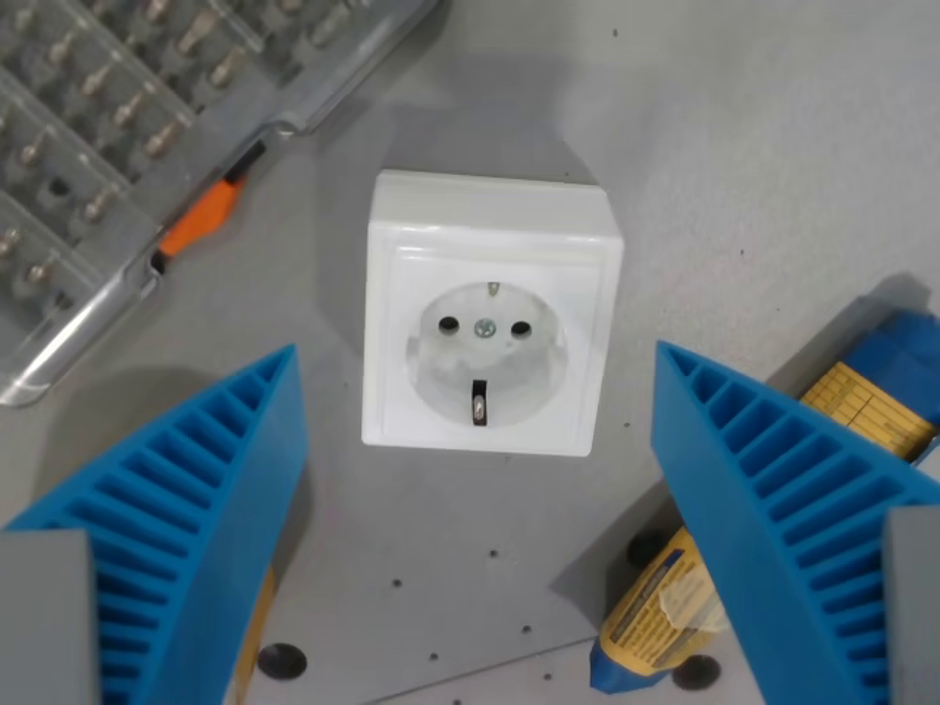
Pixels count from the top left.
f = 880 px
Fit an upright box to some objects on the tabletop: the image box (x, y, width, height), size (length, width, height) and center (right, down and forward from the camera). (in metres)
white power socket: [363, 170, 260, 285]; [0.060, 0.060, 0.050]; [0.004, -0.013, 0.239] m

